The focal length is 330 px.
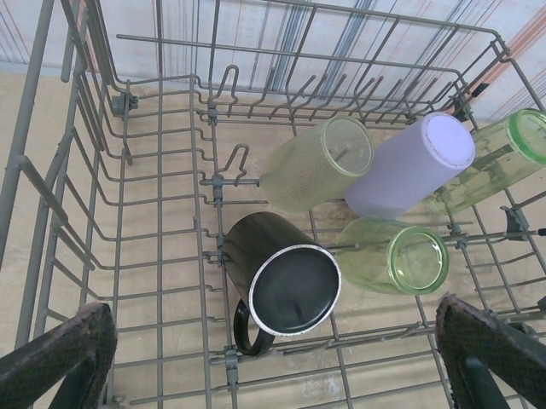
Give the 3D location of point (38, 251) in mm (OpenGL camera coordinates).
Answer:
(-111, -24, -159)

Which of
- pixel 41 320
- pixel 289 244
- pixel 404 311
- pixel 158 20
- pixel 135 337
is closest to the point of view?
pixel 41 320

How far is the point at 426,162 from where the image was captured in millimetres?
301

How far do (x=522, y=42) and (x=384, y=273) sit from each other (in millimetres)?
455

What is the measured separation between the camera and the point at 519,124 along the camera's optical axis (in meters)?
0.321

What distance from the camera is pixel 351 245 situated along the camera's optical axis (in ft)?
1.086

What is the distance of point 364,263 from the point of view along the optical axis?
325mm

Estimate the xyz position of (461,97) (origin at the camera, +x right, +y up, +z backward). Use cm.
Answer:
(28.2, 15.4, -48.5)

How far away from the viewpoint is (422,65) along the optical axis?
0.521 metres

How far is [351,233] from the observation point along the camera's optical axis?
1.175ft

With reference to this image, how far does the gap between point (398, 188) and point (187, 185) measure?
24.5cm

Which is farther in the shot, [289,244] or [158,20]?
[158,20]

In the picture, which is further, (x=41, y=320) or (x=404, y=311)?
(x=404, y=311)

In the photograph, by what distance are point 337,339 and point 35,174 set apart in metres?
0.297

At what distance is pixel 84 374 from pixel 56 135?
0.409 m

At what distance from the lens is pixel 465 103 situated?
1.543ft

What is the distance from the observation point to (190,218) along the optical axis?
0.395 meters
